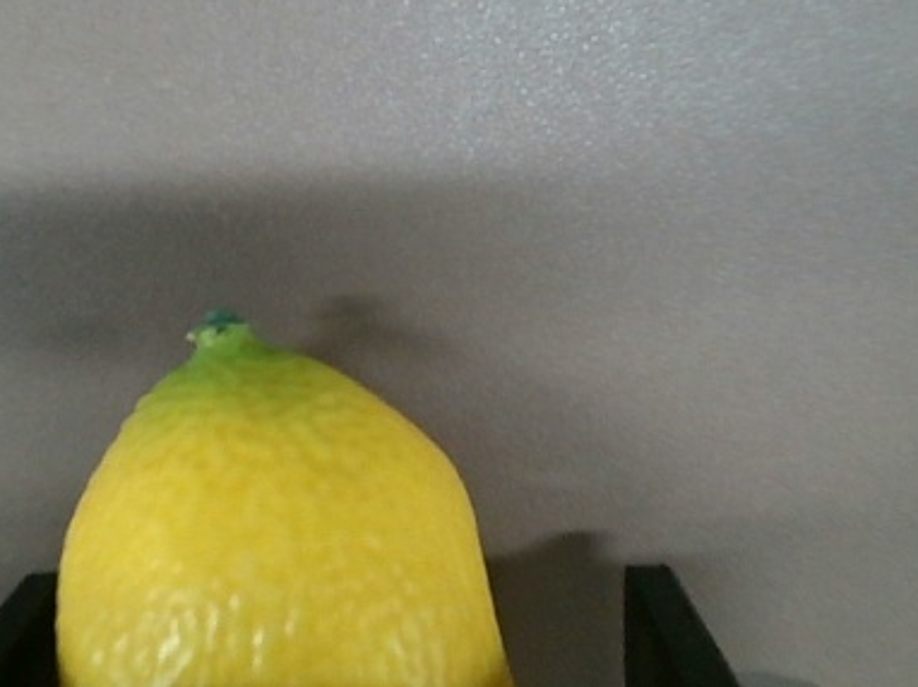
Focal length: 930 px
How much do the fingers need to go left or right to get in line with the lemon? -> left by 5 mm
